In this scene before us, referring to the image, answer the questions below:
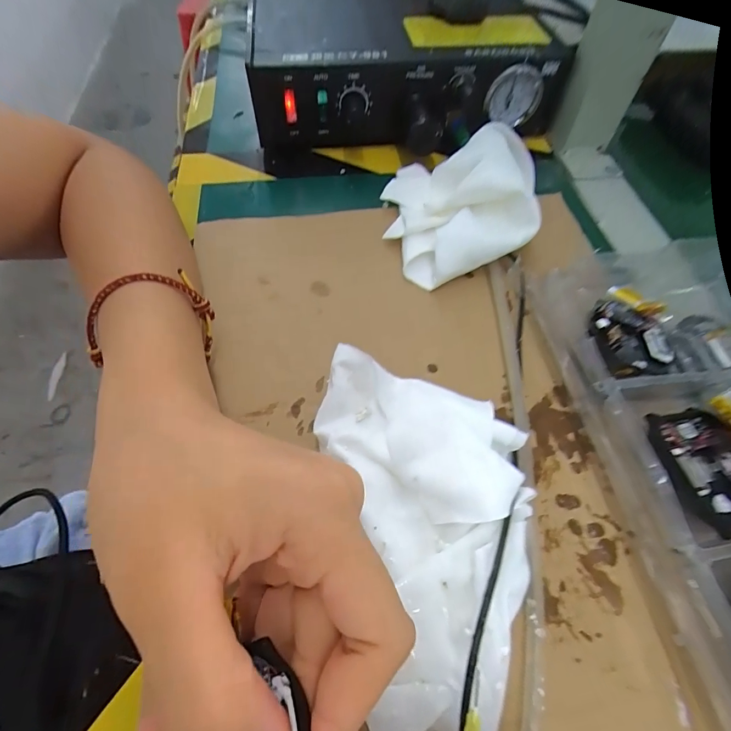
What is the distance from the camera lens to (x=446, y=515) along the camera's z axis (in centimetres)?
16.1

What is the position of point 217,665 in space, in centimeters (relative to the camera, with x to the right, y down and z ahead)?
(-3.3, 6.8, 9.0)

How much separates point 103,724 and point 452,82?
0.403m

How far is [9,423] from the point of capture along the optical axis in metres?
1.012

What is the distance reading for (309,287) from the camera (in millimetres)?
247

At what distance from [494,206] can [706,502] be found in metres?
0.184

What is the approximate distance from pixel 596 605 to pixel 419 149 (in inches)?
12.36

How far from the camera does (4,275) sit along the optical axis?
1.146m

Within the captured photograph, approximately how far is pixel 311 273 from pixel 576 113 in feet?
0.810

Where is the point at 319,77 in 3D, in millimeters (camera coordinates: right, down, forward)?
(-33, -204, 285)

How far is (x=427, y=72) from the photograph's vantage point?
29.1 cm

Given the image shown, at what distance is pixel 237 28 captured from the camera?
45.9 cm

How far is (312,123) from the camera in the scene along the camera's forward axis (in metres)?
0.307

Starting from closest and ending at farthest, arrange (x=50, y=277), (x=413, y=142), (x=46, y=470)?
1. (x=413, y=142)
2. (x=46, y=470)
3. (x=50, y=277)

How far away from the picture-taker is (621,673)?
15.2cm

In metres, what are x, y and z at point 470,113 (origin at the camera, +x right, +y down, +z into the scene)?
(0.083, -0.198, 0.316)

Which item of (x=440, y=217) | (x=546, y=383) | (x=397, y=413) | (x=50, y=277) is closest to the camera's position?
(x=397, y=413)

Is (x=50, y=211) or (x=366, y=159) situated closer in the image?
(x=50, y=211)

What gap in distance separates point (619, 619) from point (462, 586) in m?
0.068

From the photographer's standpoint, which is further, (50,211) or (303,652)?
(50,211)

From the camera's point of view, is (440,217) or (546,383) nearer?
(546,383)

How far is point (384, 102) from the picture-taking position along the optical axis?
305mm

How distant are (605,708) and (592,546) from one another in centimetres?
5.5
